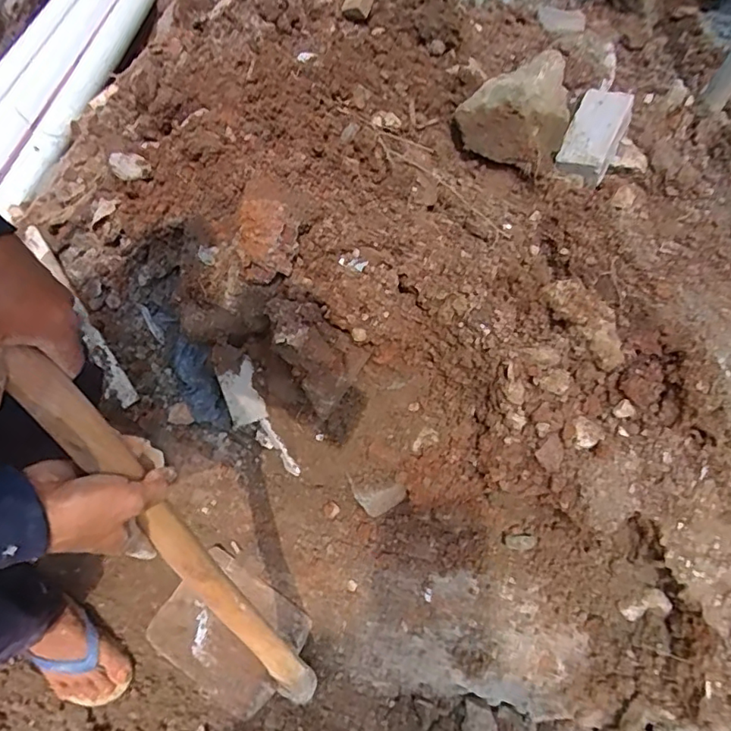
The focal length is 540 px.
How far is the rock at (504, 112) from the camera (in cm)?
110.4
